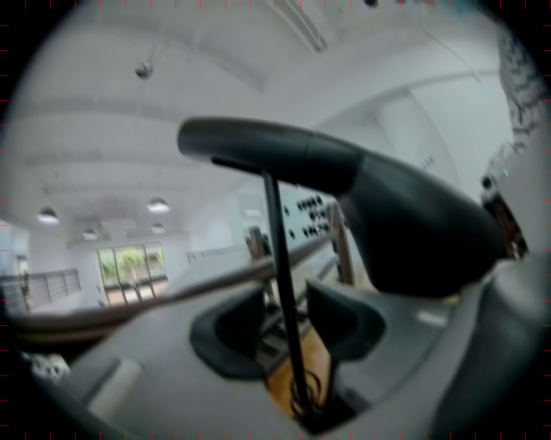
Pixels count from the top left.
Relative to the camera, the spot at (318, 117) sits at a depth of 1.28 m.
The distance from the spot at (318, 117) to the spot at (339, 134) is 2.24 m.
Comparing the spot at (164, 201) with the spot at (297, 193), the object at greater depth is the spot at (297, 193).
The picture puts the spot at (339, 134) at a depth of 2.93 m.
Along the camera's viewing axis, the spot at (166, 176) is 3.23 m out.
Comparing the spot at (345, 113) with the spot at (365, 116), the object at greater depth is the spot at (365, 116).
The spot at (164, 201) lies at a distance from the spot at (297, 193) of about 3.69 m.
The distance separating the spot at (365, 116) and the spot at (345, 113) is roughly 2.17 m.
